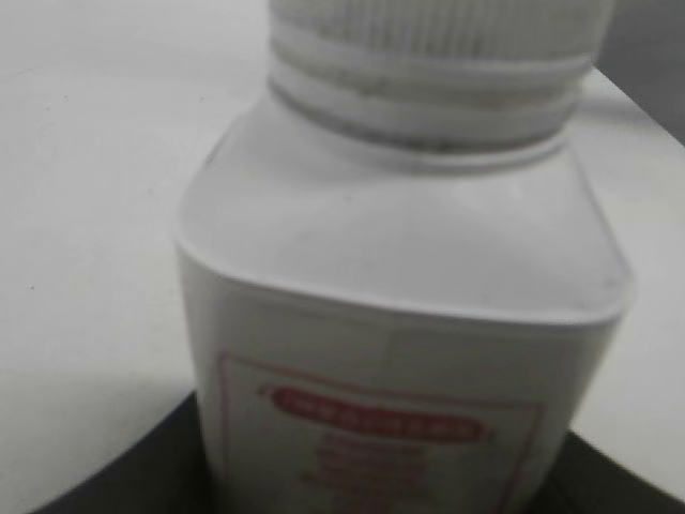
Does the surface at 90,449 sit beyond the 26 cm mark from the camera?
No
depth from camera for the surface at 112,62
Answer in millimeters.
327
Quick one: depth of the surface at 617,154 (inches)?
12.2
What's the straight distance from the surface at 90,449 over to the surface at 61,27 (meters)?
0.344
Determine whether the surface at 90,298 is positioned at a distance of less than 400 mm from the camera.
Yes
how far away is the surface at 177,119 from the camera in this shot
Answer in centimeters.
27.5
